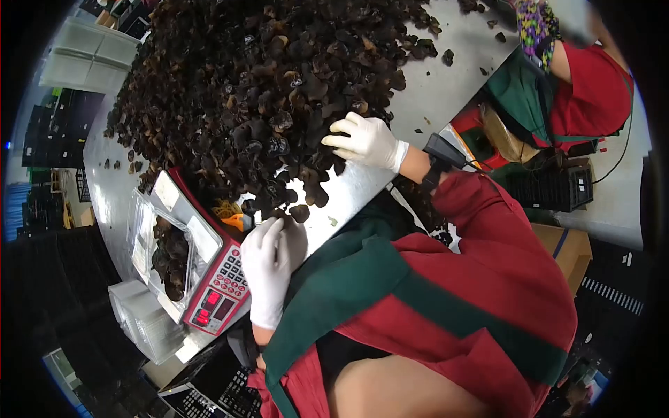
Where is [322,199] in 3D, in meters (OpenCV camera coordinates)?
(-0.018, -0.010, 0.412)

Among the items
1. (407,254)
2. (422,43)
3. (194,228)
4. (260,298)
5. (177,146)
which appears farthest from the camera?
(177,146)

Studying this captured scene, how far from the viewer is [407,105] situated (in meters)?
0.393

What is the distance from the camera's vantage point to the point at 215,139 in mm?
408

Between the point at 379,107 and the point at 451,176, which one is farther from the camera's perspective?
the point at 379,107

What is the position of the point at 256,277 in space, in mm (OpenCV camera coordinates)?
(-112, 111, 298)

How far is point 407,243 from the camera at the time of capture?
278 mm

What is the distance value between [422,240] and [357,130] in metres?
0.194

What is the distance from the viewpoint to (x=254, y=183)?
0.392 m

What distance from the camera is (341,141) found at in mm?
340

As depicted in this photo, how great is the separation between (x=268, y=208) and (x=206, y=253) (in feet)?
0.503

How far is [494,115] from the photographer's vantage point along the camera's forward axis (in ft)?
1.896

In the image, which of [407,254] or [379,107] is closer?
[407,254]

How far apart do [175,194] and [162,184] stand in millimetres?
53

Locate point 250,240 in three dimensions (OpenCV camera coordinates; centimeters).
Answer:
(-12.3, 5.5, 31.0)

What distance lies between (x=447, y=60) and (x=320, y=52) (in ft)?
0.989

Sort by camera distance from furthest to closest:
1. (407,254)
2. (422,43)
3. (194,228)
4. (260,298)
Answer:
1. (422,43)
2. (194,228)
3. (260,298)
4. (407,254)

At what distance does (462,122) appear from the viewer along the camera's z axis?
33.10 inches

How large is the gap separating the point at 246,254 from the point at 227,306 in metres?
0.196

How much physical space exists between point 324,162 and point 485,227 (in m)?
0.295

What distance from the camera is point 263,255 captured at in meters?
0.292

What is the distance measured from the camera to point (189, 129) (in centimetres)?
42.5

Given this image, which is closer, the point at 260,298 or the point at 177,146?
the point at 260,298
